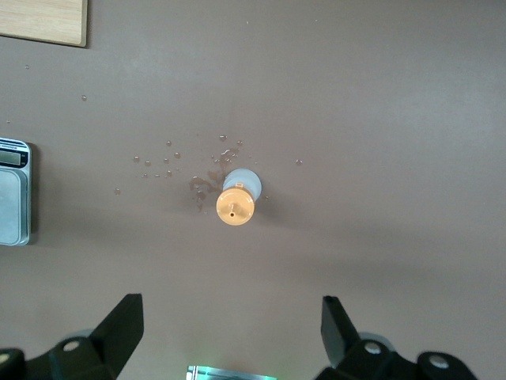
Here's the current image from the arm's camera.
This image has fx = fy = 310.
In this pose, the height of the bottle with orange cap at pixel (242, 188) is 0.172 m.
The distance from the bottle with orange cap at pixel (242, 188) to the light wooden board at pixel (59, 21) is 0.437 m.
